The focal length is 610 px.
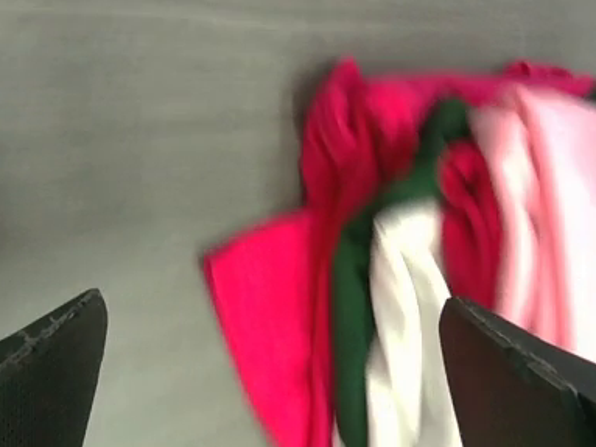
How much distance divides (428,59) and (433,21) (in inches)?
0.67

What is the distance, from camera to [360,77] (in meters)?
0.227

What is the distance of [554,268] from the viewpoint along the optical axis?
202mm

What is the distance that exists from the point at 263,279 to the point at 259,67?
0.243 feet

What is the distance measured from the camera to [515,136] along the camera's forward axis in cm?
20.4

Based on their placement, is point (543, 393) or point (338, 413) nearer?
point (543, 393)

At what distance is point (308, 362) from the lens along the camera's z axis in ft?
0.778

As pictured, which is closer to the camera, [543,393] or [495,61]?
[543,393]

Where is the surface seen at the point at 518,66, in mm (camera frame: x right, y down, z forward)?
(118, -84, 326)

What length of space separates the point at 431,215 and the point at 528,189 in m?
0.032

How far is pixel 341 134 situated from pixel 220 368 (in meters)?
0.093

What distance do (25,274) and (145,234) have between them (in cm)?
3.8

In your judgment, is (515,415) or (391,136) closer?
(515,415)

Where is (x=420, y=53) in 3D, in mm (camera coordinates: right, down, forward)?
(54, -75, 271)

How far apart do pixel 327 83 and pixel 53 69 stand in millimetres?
96

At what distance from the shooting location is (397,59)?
26.1 cm

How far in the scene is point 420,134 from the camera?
0.210m

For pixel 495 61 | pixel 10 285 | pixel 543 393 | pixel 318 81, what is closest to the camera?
pixel 543 393

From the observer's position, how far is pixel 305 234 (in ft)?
0.750

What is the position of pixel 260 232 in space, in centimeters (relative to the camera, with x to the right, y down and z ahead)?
(-1.3, 0.3, 21.8)

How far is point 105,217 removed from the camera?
0.589ft

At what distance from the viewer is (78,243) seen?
0.575 ft

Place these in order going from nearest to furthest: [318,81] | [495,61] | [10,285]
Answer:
[10,285] → [318,81] → [495,61]
